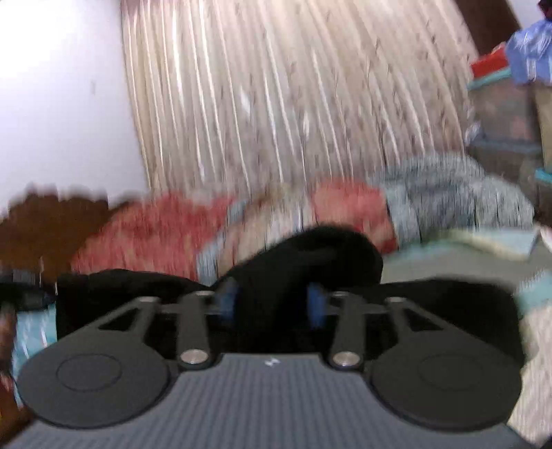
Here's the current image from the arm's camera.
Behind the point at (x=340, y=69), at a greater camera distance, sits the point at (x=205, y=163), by 14.6 inches.
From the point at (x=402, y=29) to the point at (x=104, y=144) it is 67.8 inches.
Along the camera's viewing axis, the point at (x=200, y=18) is 46.0 inches out.
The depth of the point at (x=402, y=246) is 26.7 inches.
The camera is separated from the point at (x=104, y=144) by 46.2 inches.
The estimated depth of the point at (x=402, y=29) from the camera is 36.1 inches.
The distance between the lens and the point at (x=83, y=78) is 38.7 inches.
